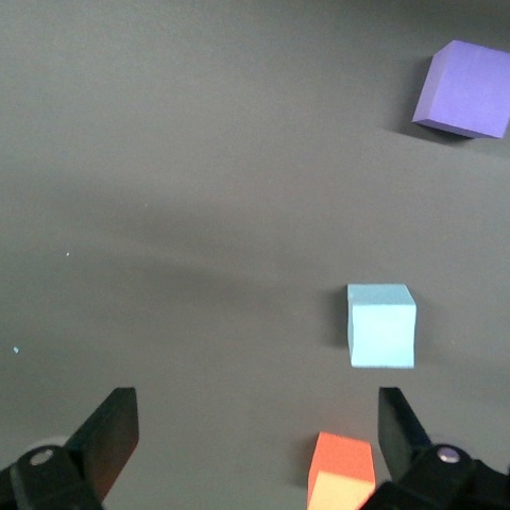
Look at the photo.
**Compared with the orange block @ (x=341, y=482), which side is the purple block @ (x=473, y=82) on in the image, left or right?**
right

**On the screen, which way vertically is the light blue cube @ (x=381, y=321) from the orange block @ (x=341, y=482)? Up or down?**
up

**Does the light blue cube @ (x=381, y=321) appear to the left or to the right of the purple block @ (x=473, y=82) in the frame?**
left

